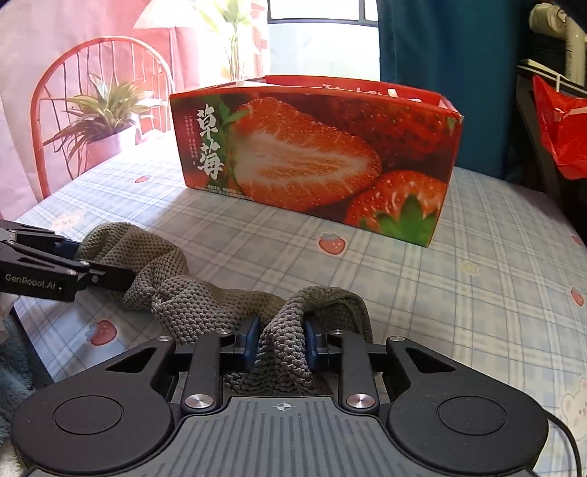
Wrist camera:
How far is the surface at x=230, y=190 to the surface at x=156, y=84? 52.4 cm
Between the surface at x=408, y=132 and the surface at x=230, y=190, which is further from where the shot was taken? The surface at x=230, y=190
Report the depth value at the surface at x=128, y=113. 53.2 cm
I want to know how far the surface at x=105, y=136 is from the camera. 50.5 cm
